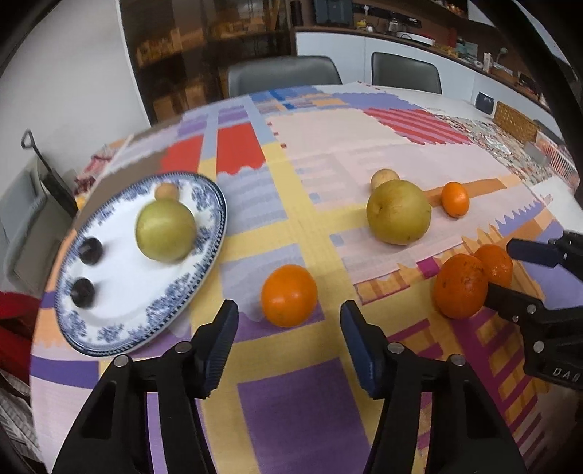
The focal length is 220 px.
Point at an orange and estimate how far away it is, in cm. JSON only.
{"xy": [289, 295], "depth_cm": 11.5}
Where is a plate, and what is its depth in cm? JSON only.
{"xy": [109, 328], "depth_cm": 12.1}
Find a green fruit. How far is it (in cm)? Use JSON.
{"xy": [166, 232], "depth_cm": 13.7}
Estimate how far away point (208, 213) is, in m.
0.185
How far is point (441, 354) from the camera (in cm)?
10.6
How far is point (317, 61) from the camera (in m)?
0.540
